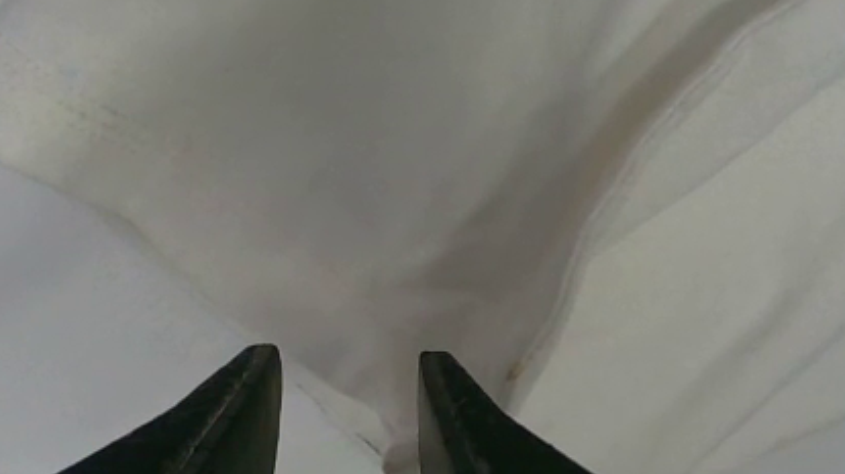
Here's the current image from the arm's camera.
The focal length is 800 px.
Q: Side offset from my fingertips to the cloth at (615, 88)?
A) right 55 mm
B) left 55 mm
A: A
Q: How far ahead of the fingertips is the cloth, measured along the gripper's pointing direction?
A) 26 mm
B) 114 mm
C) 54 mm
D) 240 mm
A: C
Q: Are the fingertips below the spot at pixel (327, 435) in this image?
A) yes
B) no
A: B
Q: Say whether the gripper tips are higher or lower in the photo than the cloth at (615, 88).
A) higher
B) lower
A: B
